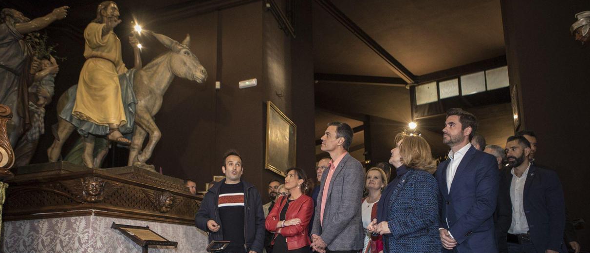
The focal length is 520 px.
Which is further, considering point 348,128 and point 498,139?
point 498,139

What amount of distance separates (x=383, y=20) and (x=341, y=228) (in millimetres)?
9089

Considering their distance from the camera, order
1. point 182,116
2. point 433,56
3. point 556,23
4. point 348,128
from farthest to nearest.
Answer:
1. point 433,56
2. point 182,116
3. point 556,23
4. point 348,128

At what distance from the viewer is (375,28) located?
12463mm

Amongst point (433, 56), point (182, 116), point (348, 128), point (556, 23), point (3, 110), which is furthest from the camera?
point (433, 56)

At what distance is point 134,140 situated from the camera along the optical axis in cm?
611

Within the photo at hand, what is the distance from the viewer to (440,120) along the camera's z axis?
1624 centimetres

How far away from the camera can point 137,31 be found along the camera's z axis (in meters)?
6.56

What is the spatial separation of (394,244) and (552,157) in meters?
3.88

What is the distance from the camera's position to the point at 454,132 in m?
3.61

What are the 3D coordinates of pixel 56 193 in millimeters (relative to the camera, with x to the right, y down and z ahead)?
(-2063, 576, 4477)

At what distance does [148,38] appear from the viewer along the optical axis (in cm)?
828

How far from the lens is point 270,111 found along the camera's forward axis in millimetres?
7771

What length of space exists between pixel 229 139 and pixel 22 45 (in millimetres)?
3103

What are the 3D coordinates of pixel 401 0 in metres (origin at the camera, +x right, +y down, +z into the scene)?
(2.31, -2.73, 11.24)

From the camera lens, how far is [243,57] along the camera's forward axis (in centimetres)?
808

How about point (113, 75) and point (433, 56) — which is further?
point (433, 56)

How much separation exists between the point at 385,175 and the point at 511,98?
11.9 ft

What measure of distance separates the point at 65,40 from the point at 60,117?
173 inches

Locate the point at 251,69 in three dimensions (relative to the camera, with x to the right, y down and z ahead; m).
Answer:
(-0.67, -0.86, 7.93)

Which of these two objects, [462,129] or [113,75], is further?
[113,75]

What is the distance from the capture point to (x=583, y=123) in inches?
248

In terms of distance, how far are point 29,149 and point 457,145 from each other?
480 centimetres
